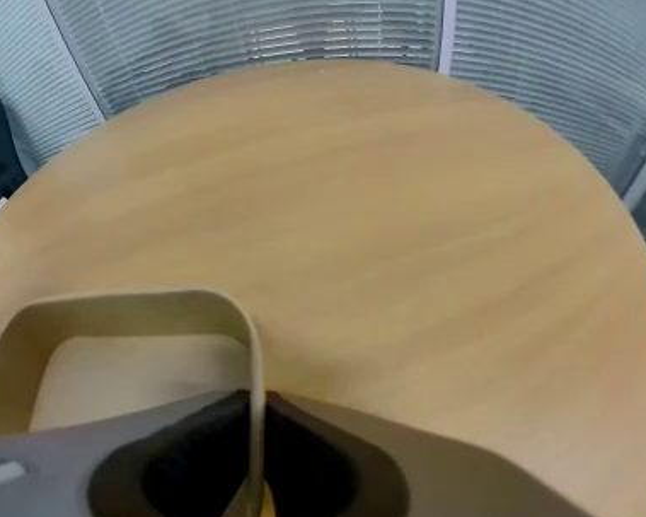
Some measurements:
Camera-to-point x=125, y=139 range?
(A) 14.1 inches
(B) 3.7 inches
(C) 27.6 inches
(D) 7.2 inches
A
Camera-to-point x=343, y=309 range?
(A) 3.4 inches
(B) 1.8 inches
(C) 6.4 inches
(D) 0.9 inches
C
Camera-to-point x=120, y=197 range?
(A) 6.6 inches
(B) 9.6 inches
B
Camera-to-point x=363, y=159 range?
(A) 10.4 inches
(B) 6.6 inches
A
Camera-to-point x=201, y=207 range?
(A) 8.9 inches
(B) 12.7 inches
A
